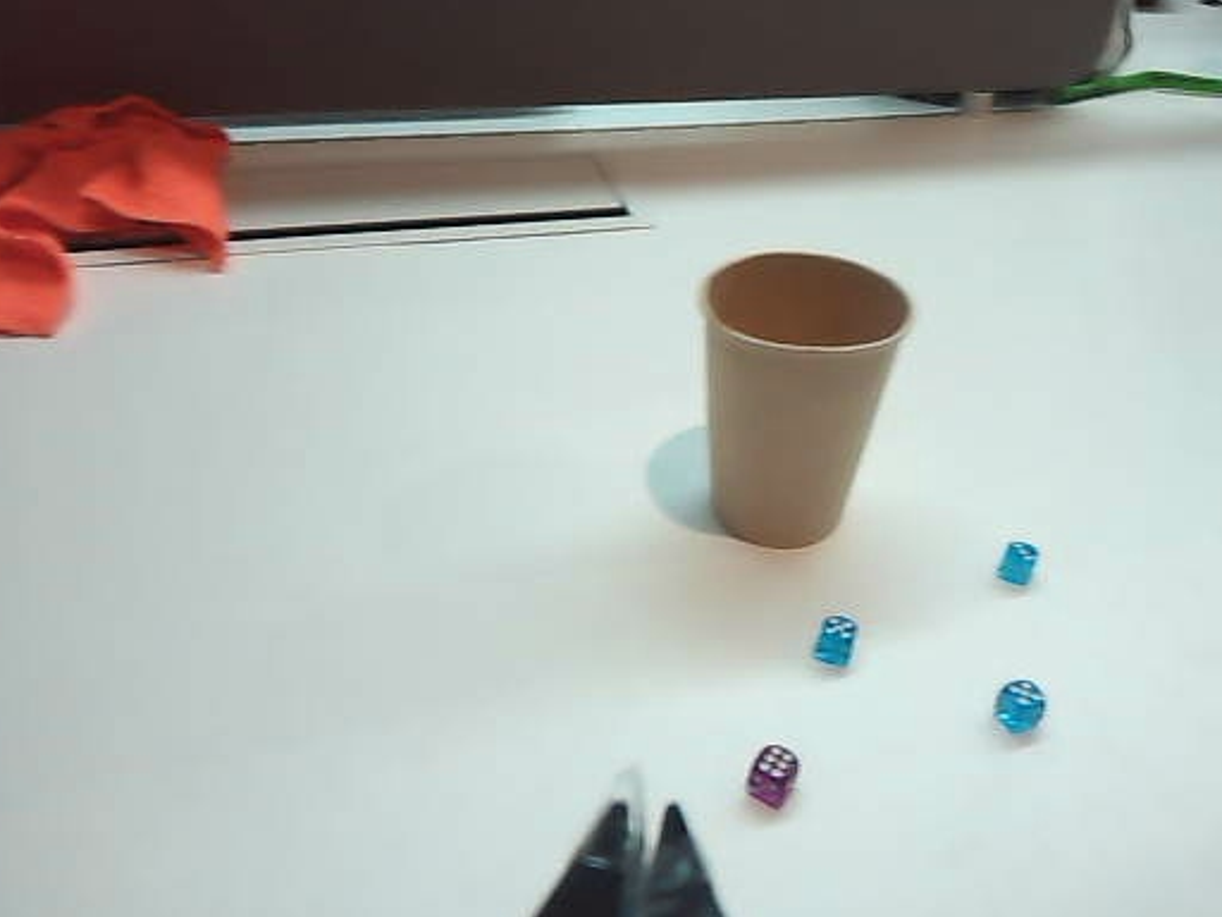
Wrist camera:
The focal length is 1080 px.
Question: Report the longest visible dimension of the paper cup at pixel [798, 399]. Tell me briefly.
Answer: 4.3 inches, roughly.

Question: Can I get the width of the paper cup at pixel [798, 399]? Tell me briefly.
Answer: Roughly 2.4 inches.

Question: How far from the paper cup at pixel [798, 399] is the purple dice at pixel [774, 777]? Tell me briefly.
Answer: About 4.8 inches, straight-line.

